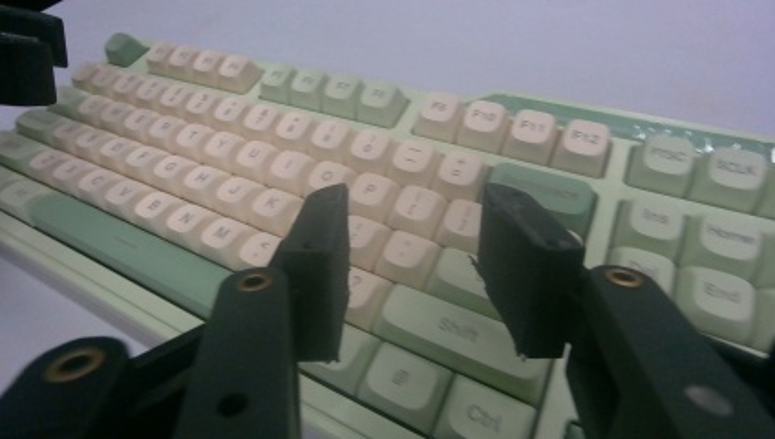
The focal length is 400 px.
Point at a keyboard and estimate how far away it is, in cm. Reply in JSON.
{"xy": [163, 171], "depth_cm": 17.1}
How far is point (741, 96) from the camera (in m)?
0.202
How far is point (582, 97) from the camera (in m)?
0.216
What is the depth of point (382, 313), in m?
0.118
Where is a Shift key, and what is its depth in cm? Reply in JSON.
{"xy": [450, 333], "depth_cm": 11.3}
